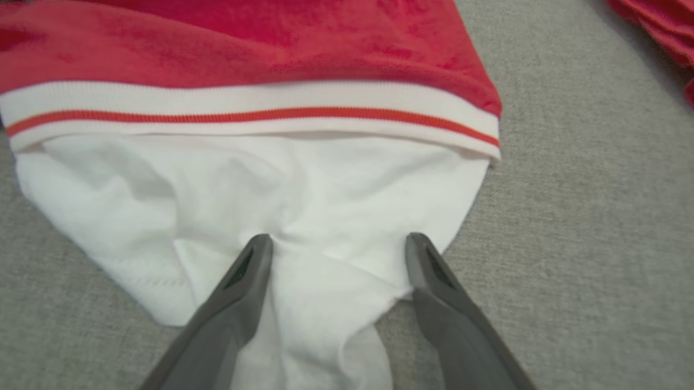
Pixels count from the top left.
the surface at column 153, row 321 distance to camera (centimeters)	9
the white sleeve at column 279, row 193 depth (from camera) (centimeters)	10
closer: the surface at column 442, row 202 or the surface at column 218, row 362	surface at column 218, row 362
